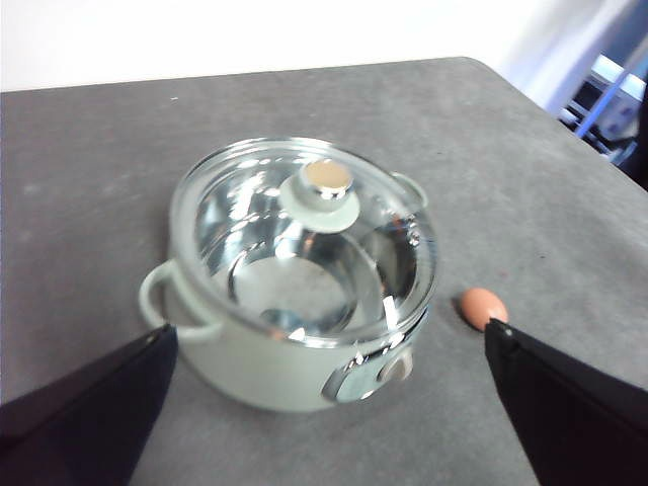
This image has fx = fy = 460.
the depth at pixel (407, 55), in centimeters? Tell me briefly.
Pixel (407, 55) appears at a camera distance of 98.2 cm.
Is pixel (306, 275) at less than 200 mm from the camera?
No.
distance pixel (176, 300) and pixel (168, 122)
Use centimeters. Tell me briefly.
Going straight from pixel (176, 300) to pixel (168, 122) covers 39.0 cm.
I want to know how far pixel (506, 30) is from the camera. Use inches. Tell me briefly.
Pixel (506, 30) is at a depth of 43.2 in.
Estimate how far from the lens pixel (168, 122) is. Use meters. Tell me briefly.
The distance from the camera to pixel (168, 122) is 0.667 m.
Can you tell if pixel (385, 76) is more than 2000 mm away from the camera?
No.
